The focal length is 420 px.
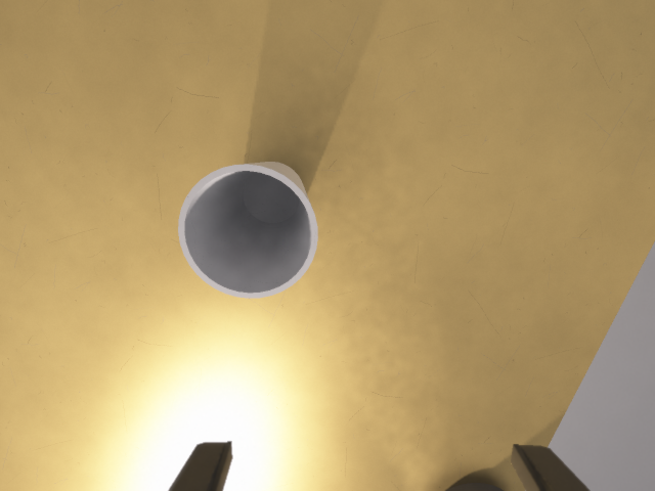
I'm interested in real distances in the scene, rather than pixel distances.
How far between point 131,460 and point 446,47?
42.0cm

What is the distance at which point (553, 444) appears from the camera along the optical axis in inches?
51.96

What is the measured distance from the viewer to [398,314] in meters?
0.34

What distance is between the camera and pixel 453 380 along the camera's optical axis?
1.168ft

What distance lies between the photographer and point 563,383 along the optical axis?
359 millimetres

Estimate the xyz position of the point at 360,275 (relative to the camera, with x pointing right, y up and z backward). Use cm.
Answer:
(2.6, -2.3, -32.6)

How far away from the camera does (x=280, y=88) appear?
0.936 ft

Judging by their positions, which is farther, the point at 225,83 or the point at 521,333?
the point at 521,333

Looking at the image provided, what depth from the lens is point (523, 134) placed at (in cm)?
29.7

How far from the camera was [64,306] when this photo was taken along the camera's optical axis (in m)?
0.33

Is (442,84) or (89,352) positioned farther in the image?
(89,352)

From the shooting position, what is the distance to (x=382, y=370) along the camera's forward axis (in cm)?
35.2

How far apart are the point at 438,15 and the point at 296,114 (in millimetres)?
111

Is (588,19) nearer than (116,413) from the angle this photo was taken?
Yes

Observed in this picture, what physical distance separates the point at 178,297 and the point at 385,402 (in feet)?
0.63

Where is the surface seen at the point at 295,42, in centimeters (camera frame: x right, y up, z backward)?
(-2.1, 13.3, -27.7)

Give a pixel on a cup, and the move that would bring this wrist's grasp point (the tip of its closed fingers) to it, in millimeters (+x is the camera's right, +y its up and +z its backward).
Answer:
[249, 229], offset (-63, 58, -188)

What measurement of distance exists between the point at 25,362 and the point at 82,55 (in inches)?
9.65
